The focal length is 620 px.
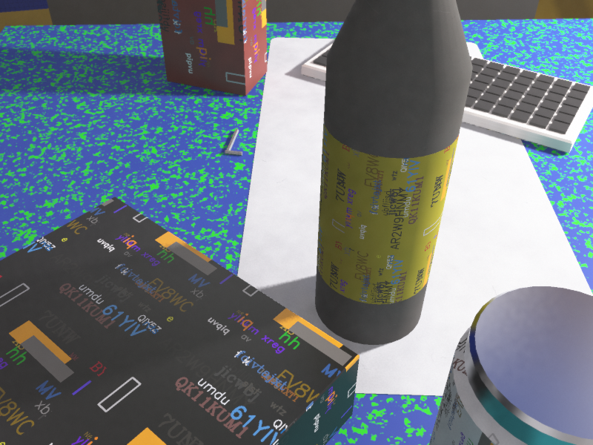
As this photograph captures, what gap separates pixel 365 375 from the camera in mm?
398

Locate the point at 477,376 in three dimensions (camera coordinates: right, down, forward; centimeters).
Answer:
(7.2, 6.1, 24.7)

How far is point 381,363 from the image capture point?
1.331 ft

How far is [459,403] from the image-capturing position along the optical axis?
25.9 centimetres

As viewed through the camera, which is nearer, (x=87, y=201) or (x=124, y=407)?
(x=124, y=407)

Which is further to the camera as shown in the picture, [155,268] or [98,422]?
[155,268]

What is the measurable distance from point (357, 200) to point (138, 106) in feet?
1.27

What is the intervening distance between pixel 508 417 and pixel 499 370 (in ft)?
0.06

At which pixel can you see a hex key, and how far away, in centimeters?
[230,145], 59.6 centimeters

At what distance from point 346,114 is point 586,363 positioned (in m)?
0.16

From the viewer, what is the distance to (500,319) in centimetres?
26.5

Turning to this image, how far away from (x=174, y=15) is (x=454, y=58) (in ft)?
1.39

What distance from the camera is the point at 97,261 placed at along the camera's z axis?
0.39 m

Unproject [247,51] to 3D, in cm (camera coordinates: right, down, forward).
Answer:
(-5.1, -18.0, 65.4)

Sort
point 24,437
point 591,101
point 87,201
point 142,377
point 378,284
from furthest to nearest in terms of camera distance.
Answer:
point 591,101 > point 87,201 > point 378,284 > point 142,377 > point 24,437

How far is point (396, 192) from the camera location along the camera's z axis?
0.34 metres

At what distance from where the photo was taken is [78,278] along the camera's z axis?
380 mm

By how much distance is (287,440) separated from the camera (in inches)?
12.16
